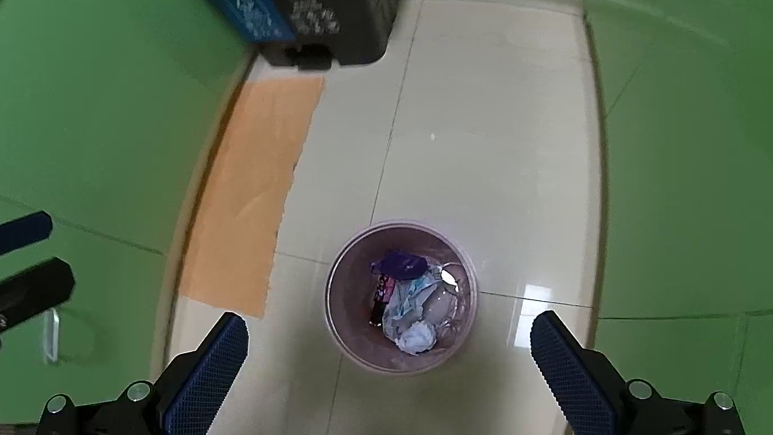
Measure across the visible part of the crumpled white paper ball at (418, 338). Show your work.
Actual size ≈ 6.2 cm
Edges: (403, 351), (434, 326)
Size in the image = √((434 - 403)² + (351 - 326)²) = 40 px
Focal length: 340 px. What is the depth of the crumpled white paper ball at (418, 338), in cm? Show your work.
Distance = focal length · actual size / size in the image = 340 · 6.2 / 40 = 52.7 cm
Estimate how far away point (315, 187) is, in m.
0.75
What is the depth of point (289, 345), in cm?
67.1
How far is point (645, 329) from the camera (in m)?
0.34
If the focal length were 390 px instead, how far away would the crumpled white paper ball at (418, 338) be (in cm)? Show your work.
Distance = focal length · actual size / size in the image = 390 · 6.2 / 40 = 60.5 cm
